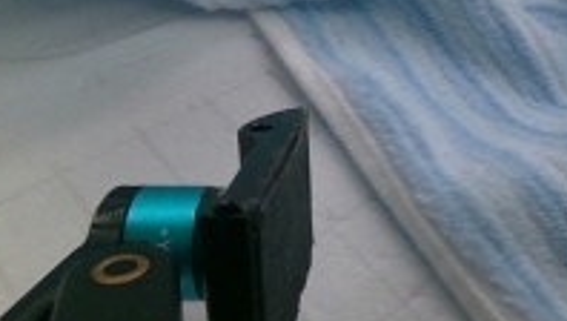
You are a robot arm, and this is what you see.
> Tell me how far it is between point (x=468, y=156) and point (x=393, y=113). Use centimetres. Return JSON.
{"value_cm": 2}
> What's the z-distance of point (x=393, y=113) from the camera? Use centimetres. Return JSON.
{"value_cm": 16}
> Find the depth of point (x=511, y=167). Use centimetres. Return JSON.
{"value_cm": 15}
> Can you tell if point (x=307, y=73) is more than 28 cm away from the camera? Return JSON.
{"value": false}
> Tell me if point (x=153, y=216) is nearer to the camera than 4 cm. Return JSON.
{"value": false}
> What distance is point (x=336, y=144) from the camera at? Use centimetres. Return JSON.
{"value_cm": 16}
